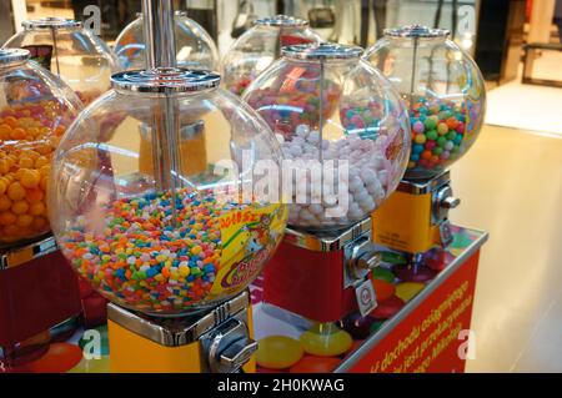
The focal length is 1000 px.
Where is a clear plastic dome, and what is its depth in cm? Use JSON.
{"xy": [166, 194], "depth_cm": 128.9}
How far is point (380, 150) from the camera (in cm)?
154.7
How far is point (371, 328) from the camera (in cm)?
159.7
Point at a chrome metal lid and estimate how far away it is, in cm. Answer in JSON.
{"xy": [165, 80], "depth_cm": 125.7}
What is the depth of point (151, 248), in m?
1.249
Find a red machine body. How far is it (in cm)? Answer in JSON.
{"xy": [317, 272], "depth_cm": 153.9}
